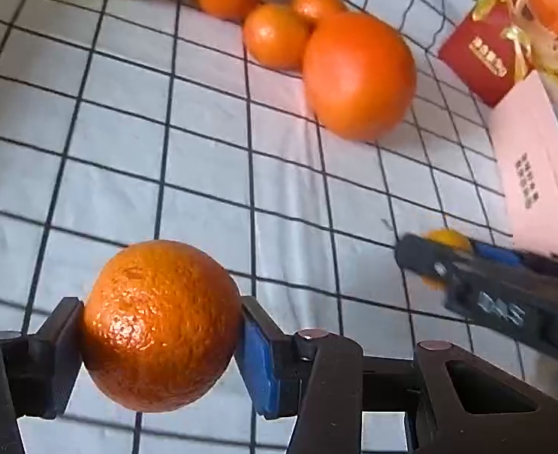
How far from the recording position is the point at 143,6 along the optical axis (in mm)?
326

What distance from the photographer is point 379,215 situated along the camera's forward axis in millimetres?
325

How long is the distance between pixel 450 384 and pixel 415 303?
220 mm

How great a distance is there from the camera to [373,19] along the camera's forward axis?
315 mm

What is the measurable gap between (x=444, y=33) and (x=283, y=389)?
0.456 meters

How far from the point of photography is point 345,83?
12.05 inches

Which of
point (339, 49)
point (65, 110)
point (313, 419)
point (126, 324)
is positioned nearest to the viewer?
point (313, 419)

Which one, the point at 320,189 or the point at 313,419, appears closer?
the point at 313,419

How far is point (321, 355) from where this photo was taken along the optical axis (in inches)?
3.88

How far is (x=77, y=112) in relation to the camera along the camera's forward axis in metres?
0.256

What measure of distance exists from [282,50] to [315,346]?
0.264 meters

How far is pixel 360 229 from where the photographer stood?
31.1 centimetres

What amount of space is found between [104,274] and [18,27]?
203 millimetres

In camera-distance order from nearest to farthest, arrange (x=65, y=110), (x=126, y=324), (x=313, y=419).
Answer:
(x=313, y=419) → (x=126, y=324) → (x=65, y=110)

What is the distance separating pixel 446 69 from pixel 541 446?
18.52 inches

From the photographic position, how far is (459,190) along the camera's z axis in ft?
1.272

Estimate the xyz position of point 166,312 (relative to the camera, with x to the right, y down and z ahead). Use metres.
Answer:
(-0.024, 0.019, 0.122)

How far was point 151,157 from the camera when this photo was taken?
265 millimetres

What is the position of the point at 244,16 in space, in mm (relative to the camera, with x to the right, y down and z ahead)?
(-19, -136, 349)

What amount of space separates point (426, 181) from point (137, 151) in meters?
0.200

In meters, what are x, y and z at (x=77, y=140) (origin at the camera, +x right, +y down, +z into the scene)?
(-0.093, -0.040, 0.247)

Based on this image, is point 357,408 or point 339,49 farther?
point 339,49

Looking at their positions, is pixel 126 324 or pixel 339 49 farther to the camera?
pixel 339 49
